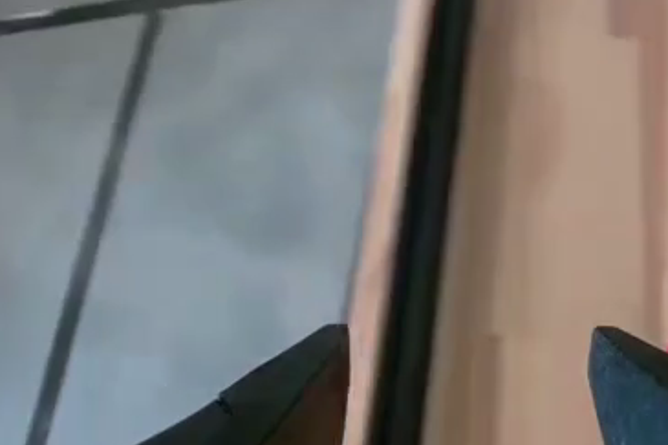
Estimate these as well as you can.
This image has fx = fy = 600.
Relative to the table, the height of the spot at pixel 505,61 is 0.0 inches.
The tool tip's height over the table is 5.7 inches.
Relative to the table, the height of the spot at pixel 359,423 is 0.6 inches.
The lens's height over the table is 9.9 inches.
